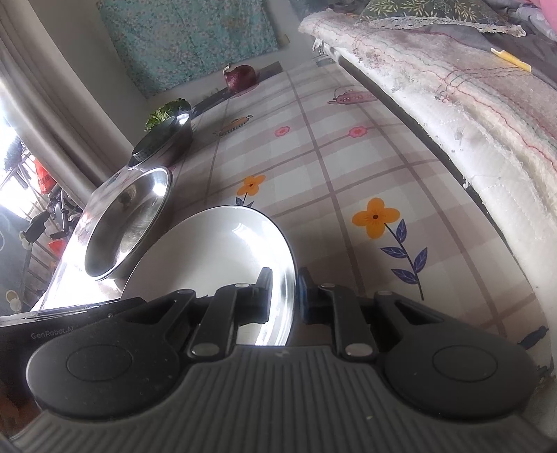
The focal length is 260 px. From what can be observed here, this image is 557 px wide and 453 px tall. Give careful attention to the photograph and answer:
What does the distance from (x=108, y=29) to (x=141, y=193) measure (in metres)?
2.190

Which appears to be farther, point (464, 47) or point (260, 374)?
point (464, 47)

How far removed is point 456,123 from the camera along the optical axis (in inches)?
6.57

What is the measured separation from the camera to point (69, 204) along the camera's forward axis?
1607 millimetres

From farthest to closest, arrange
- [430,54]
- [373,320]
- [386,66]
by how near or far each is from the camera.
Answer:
[386,66] → [430,54] → [373,320]

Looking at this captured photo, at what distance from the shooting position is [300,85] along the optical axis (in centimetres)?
42.5

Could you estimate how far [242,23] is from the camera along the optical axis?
5.335 feet

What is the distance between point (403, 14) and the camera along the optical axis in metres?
0.319

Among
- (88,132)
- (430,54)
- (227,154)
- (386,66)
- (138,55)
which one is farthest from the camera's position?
(138,55)

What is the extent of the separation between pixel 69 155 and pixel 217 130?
1596mm

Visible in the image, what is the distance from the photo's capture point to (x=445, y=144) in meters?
0.187

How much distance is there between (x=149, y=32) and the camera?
1.530m

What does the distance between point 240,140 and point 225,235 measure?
0.215 m

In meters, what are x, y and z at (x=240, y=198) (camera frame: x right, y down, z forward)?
(-0.045, -0.015, 0.280)

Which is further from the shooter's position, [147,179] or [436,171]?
[147,179]

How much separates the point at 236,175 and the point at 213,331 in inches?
10.38

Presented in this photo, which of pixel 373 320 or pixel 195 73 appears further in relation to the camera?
pixel 195 73

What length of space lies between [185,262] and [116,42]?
2351 mm

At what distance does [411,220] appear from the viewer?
0.562ft

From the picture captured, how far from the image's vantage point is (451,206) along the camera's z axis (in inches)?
6.45

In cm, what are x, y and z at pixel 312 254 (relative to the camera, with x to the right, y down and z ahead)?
(2.3, 3.2, 19.2)

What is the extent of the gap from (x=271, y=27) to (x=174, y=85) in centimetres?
92.9

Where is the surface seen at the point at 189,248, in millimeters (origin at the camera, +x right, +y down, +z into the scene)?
(-79, 32, 211)
